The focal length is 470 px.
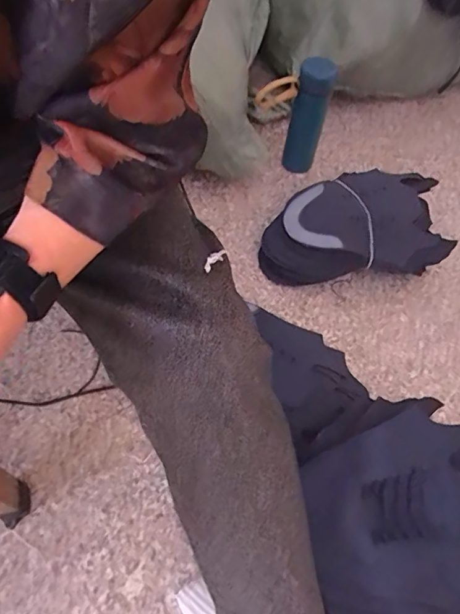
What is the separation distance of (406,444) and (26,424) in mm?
493

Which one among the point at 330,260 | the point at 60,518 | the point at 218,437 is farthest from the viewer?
the point at 330,260

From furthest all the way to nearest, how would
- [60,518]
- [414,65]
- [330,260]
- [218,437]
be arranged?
[414,65]
[330,260]
[60,518]
[218,437]

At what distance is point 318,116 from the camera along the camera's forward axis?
2.665ft

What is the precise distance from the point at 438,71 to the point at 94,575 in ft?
3.65

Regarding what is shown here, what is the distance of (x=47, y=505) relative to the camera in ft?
1.93

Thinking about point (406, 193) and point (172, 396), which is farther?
point (406, 193)

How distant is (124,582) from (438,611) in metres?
0.35

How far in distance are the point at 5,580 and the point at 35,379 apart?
251 mm

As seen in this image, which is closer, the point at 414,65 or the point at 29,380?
the point at 29,380

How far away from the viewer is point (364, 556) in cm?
50.8

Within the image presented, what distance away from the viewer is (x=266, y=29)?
3.441 feet

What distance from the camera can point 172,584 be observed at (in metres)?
0.55

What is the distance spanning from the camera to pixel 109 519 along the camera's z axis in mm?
584

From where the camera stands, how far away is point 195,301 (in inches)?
13.98

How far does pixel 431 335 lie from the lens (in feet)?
2.47

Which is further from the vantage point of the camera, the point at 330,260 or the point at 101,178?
the point at 330,260

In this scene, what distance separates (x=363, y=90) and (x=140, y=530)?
2.952 feet

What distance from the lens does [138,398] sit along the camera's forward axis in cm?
38.9

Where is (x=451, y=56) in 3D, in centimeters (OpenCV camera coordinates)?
(47.8, -54.1, 101.4)

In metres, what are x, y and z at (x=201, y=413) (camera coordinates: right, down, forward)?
(-0.022, 0.081, 0.360)

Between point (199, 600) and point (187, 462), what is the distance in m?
0.26

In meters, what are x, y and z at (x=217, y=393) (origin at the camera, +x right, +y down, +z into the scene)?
(-0.009, 0.066, 0.355)
